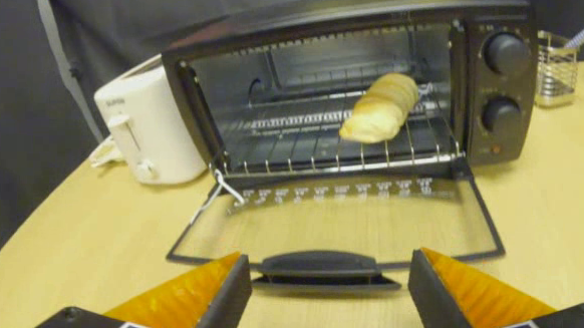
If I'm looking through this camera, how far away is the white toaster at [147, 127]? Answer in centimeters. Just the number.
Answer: 35.5
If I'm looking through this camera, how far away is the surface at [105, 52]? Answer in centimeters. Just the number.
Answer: 72.5
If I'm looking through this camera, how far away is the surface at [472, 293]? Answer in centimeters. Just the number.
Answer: 9.7
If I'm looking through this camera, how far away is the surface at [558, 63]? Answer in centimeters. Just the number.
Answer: 30.3
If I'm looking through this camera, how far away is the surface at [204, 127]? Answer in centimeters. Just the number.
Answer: 32.6
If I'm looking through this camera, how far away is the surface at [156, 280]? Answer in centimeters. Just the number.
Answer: 27.7
